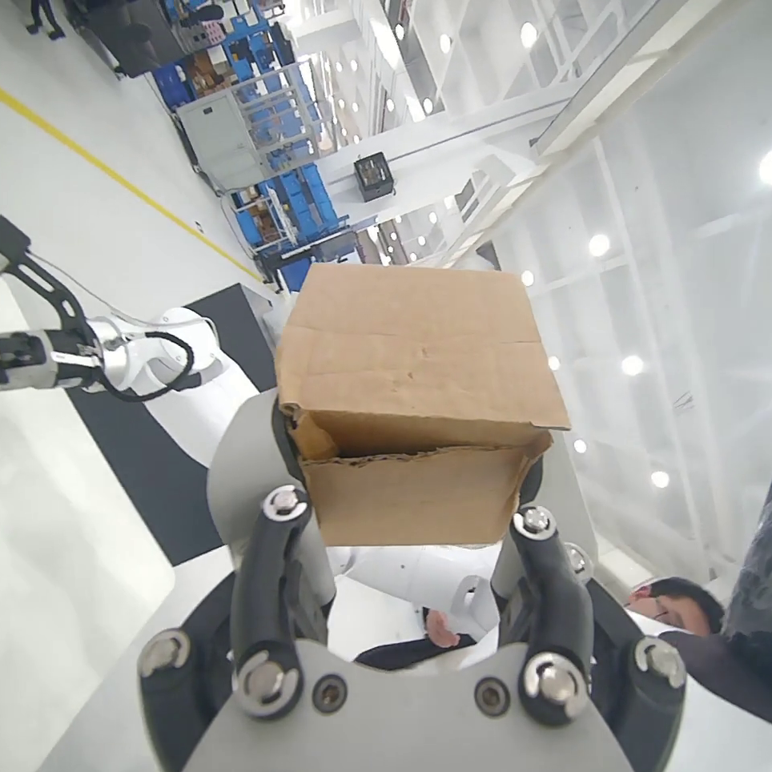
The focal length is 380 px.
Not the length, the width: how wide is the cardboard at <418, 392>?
I'd say 7.5cm.

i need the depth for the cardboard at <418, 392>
Somewhere near 10.3cm.

